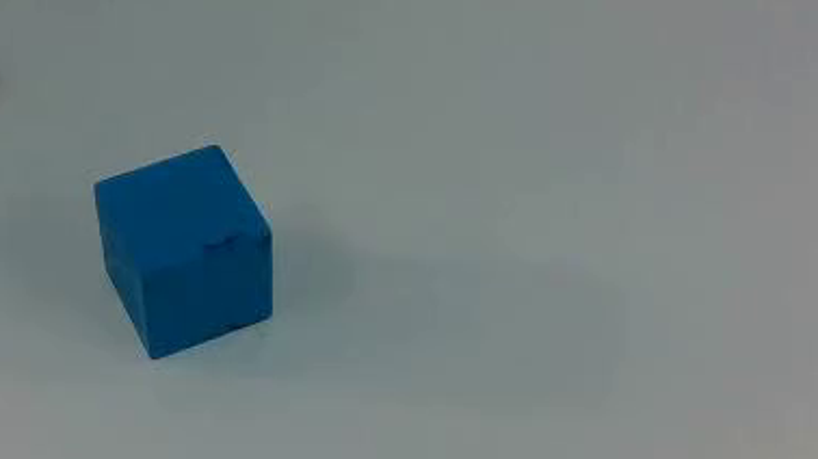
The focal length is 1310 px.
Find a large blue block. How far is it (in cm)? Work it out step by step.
Pixel: (182, 250)
Opposite edges: (158, 160), (217, 337)
Size in pixels = √((217 − 158)² + (337 − 160)²) = 187 px
Physical size ≈ 6.8 cm
Depth = focal length × physical size / size in pixels = 1310 × 6.8 / 187 = 47.6 cm
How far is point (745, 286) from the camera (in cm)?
50.3
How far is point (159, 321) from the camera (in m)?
0.468
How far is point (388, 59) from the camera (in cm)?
59.3
